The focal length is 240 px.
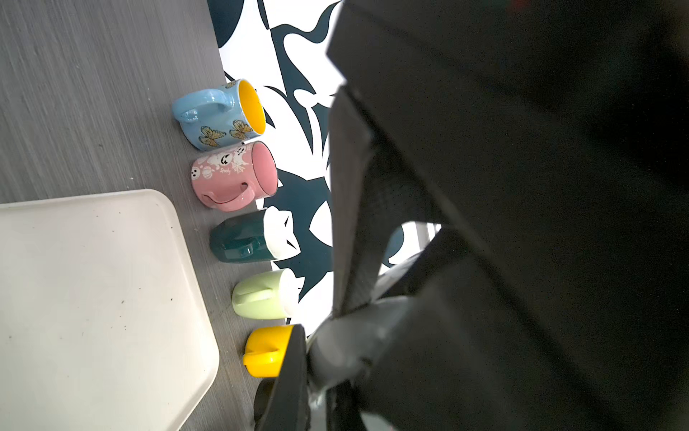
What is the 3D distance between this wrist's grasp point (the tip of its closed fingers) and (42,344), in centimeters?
26.4

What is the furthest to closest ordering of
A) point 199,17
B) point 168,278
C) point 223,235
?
point 199,17 → point 223,235 → point 168,278

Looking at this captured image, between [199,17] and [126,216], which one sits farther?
[199,17]

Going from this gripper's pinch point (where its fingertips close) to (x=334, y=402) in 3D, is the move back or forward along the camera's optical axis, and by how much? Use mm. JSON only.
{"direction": "back", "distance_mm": 28}

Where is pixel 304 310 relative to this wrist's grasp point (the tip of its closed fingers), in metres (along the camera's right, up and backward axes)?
(-0.066, -0.193, -0.580)

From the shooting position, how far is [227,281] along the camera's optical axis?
441mm

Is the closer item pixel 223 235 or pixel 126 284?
pixel 126 284

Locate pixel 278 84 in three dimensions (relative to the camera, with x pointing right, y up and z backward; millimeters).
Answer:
(-121, 298, -576)

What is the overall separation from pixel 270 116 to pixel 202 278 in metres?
0.39

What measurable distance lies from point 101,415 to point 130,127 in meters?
0.30

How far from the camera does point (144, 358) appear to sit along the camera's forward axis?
0.28 meters

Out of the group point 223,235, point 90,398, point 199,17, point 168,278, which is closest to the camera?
point 90,398

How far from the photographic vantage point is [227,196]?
382mm

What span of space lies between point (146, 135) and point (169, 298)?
0.21 m

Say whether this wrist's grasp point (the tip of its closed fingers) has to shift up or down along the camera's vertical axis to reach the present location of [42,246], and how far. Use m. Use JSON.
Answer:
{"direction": "up", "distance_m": 0.027}

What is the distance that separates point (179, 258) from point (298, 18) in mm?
532

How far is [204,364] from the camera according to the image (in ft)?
1.17

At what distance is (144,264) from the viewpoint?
0.30m

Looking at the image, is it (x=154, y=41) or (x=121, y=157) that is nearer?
(x=121, y=157)

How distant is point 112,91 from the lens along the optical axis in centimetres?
29.6

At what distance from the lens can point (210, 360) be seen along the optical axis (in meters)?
0.36

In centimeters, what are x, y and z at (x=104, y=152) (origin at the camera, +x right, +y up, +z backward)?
(-25.6, 7.1, -27.6)

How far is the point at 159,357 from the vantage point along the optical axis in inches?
11.57

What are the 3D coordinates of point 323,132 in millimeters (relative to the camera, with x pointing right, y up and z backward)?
(-13, 192, -582)

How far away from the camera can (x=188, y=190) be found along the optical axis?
1.270 ft

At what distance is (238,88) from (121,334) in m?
0.35

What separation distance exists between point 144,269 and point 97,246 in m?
0.06
